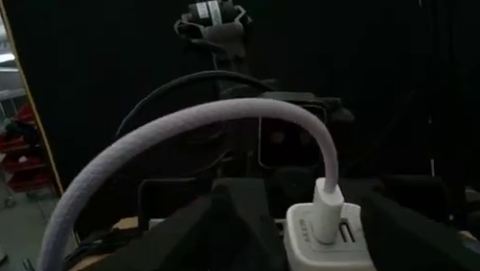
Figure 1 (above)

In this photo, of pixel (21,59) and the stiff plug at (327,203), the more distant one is pixel (21,59).
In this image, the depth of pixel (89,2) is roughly 1.17 m.
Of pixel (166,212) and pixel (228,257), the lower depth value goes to pixel (228,257).
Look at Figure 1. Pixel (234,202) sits 0.15 m from the camera.
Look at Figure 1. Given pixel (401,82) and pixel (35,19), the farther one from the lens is pixel (35,19).
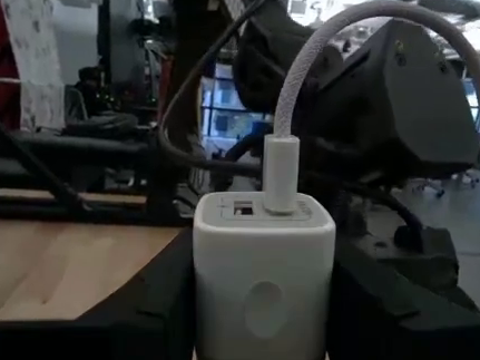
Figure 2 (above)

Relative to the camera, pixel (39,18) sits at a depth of 2.20 m.
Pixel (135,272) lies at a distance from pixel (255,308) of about 0.42 m.
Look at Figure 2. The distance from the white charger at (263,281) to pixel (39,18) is 2.69 m.
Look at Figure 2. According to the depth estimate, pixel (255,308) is 0.08 m from the camera.
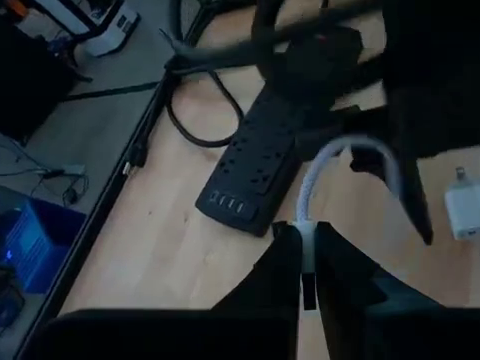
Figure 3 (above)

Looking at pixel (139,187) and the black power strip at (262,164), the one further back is pixel (139,187).
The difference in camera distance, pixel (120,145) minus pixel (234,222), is 1.84 m.
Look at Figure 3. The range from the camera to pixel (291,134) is 0.36 m.
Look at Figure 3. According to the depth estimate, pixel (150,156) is 0.54 m from the camera.
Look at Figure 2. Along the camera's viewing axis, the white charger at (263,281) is 0.08 m out.
